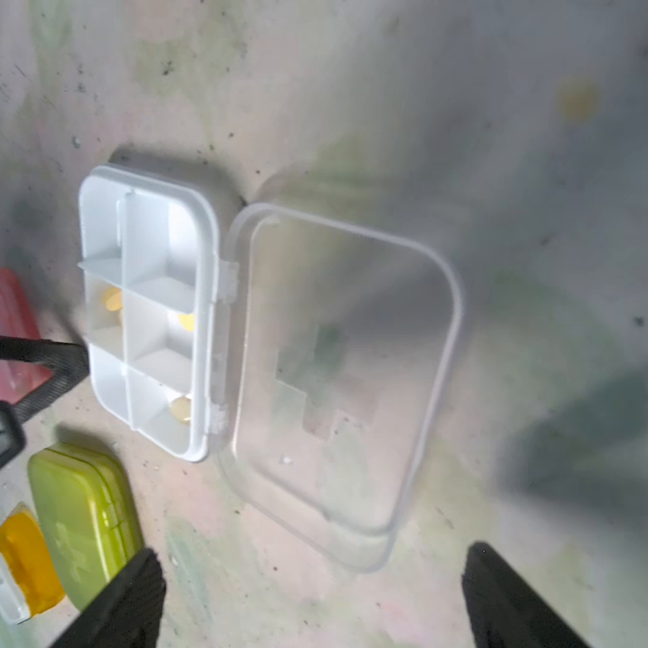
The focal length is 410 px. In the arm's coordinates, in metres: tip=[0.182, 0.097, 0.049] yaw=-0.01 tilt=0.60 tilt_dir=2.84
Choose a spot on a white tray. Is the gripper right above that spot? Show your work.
White tray: pixel (151, 321)
Going straight down, the gripper lands at: (377, 467)
Error right in the picture ~ -0.090 m
Error up in the picture ~ 0.033 m
Picture right, in the arm's axes = (cos(yaw), sin(yaw)) = (cos(-0.01), sin(-0.01)) = (1.000, -0.010)
Picture up, in the arm's axes = (-sin(yaw), cos(yaw)) = (0.010, 1.000)
Move = error right * picture right + error up * picture up = -0.090 * (1.000, -0.010) + 0.033 * (0.010, 1.000) = (-0.090, 0.034) m
Target = tip + move = (0.182, 0.097) + (-0.090, 0.034) = (0.092, 0.131) m
Distance to move = sqrt((-0.090)**2 + 0.034**2) = 0.096 m
Lined up (within 0.02 m)? 0.096 >= 0.02, so no
